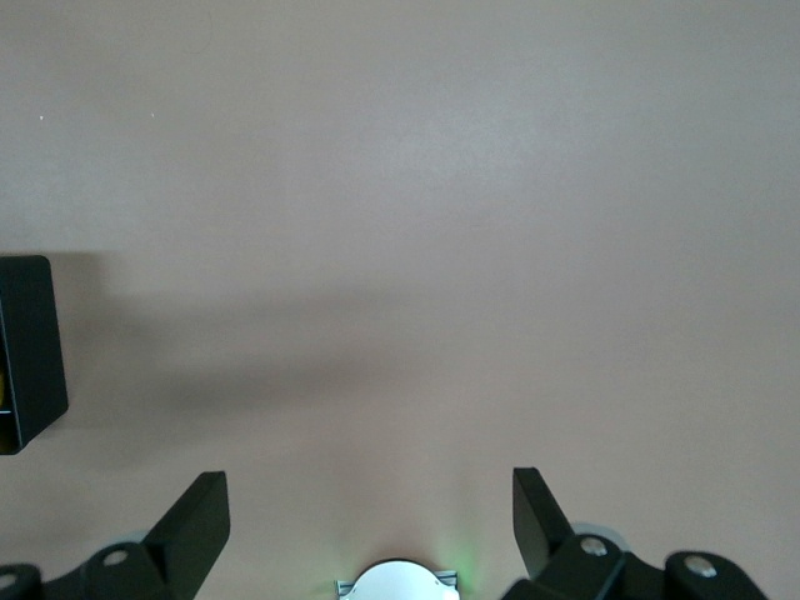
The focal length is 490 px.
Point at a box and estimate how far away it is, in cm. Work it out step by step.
Location: (28, 350)
Edge pixels: (34, 255), (34, 436)
Apparent size = 436 - 255 = 181 px
Physical size ≈ 22.5 cm
Depth = focal length * physical size / apparent size = 490 * 22.5 / 181 = 60.9 cm
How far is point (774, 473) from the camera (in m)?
0.716
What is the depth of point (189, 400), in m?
0.681
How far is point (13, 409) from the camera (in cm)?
55.1
